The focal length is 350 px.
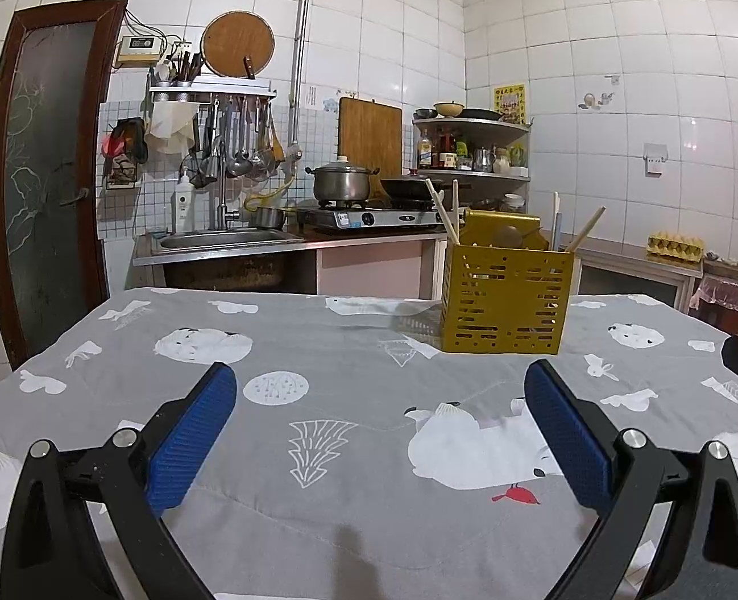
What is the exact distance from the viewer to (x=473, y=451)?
24.0 cm

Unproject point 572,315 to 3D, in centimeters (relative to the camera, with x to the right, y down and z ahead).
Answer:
(33.1, 3.2, 50.5)

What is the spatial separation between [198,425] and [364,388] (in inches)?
9.89

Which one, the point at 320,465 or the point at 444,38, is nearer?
the point at 320,465

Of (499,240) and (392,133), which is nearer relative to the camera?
(499,240)

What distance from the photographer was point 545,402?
0.094 m

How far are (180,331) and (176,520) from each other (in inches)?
11.46

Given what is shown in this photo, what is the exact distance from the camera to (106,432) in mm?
209

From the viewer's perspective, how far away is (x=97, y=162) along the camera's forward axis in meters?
1.066

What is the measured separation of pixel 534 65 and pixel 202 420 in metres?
2.472

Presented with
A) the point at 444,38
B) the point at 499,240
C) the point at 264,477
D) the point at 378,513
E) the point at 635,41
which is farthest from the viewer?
the point at 444,38

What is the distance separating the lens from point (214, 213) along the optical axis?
142.7 cm

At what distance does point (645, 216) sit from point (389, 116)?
1566mm

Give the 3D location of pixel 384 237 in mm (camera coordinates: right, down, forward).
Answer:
(59, -236, 1317)

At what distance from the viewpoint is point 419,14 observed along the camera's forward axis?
176.6 centimetres

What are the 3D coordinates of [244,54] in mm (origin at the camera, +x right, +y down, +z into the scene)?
(-599, -1126, 1275)

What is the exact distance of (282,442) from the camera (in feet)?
0.808

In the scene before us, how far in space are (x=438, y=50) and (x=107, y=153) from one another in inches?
83.59

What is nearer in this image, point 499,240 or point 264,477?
point 264,477

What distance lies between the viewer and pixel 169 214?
1.338 m

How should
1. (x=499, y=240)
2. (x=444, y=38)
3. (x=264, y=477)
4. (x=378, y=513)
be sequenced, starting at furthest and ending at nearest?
1. (x=444, y=38)
2. (x=499, y=240)
3. (x=264, y=477)
4. (x=378, y=513)

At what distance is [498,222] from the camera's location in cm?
42.9

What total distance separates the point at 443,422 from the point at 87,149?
5.319 feet
